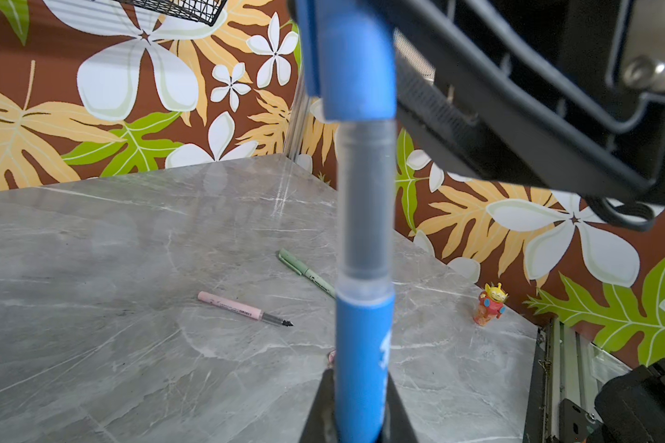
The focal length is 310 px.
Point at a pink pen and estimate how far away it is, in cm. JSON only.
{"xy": [206, 298], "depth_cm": 39.0}
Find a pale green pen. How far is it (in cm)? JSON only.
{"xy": [287, 257], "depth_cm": 49.9}
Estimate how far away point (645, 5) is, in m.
0.065
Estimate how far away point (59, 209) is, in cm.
43.5
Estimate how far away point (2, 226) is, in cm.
38.4
